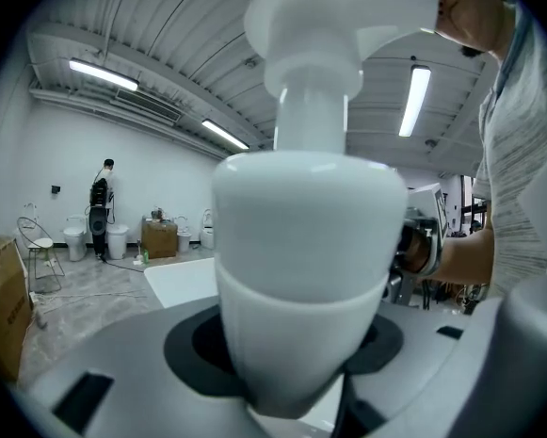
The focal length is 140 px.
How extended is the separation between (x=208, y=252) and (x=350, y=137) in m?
4.088

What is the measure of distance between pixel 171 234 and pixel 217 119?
2509 millimetres

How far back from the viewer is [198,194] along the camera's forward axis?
3.626 metres

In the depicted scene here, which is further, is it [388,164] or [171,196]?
[171,196]

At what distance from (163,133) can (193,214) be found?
6.956 feet

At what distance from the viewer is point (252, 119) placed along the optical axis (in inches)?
99.60

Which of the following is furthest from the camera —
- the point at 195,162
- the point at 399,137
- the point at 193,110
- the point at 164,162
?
the point at 195,162

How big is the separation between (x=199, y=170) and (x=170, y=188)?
0.903 m

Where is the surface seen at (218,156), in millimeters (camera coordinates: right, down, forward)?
(-1581, -1795, 3813)

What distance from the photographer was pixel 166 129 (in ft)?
7.494

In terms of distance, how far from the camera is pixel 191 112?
227.3 cm

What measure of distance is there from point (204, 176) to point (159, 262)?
252.0 centimetres

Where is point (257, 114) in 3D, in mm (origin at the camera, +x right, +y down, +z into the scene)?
(-323, -1989, 2363)

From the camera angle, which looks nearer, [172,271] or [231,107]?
[172,271]

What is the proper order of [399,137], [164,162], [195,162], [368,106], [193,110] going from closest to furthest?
[368,106], [399,137], [193,110], [164,162], [195,162]

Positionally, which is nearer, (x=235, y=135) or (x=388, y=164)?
(x=388, y=164)

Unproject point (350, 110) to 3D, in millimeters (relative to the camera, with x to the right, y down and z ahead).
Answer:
(1195, -1737, 1760)

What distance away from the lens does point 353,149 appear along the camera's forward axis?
9.070ft

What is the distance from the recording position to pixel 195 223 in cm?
366.5

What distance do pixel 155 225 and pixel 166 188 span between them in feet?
3.739

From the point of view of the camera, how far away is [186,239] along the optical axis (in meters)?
2.974

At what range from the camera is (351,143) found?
263.2 cm

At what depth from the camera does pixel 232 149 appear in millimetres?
3974
